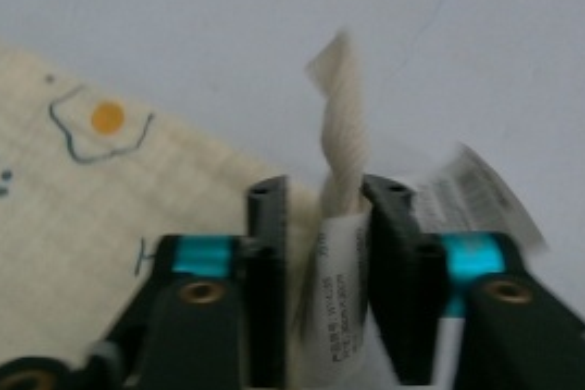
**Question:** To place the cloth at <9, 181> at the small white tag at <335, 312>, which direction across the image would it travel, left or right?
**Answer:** Right

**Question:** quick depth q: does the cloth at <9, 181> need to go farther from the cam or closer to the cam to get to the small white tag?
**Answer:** Closer

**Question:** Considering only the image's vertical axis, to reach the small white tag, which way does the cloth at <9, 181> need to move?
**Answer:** Down

